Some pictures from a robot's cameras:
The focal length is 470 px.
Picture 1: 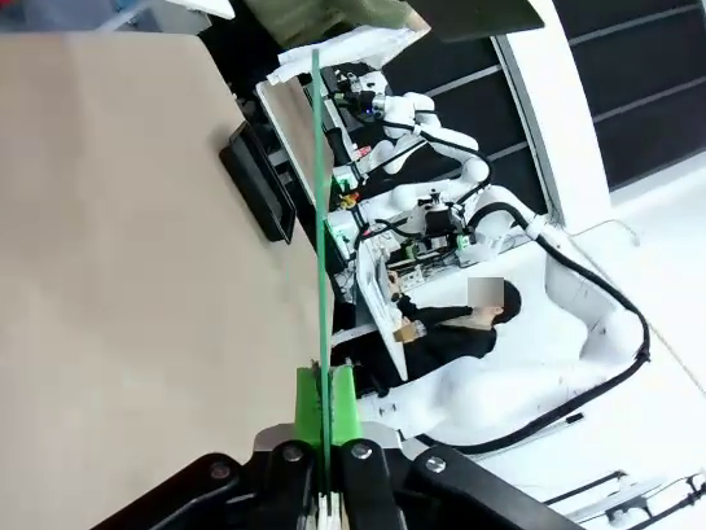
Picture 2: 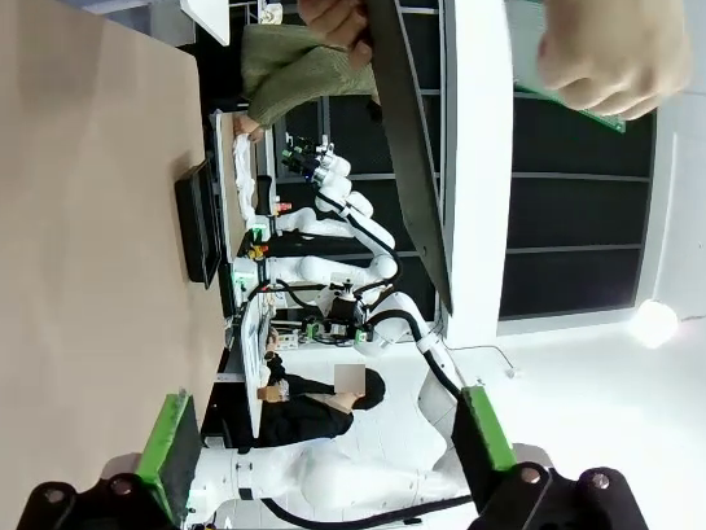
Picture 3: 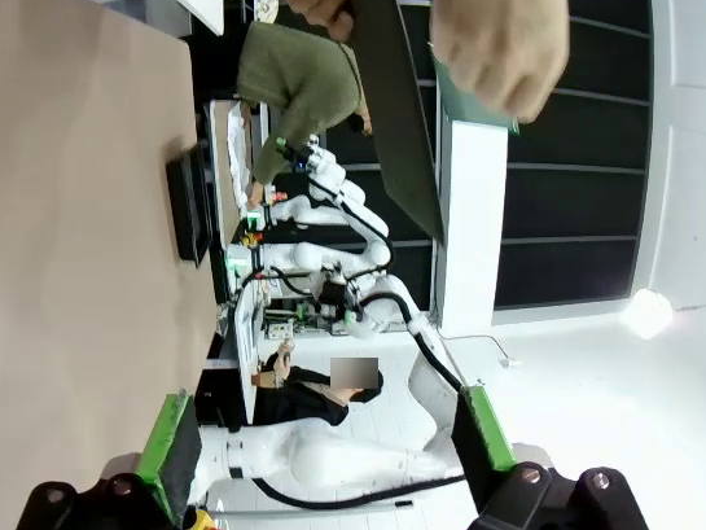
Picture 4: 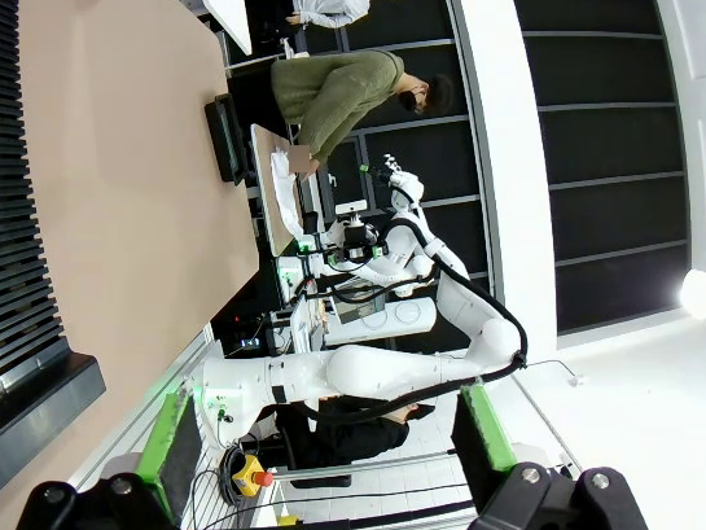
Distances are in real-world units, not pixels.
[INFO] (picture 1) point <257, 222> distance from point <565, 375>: 0.64 m
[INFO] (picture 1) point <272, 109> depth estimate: 1.66 m
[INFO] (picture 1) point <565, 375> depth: 0.83 m
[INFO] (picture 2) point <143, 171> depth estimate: 0.50 m
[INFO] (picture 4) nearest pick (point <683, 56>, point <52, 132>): point <52, 132>
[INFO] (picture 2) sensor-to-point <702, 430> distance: 3.46 m
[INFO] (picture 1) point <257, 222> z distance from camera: 0.70 m
